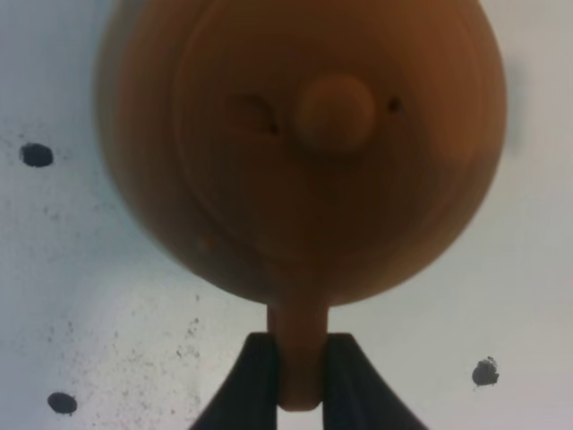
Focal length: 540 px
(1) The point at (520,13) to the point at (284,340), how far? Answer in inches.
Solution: Approximately 5.1 inches.
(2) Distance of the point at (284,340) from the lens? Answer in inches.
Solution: The camera is 4.2 inches from the point at (284,340).
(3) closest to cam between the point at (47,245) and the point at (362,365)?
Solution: The point at (362,365), by the look of it.
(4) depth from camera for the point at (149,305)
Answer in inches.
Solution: The point at (149,305) sits about 6.8 inches away.
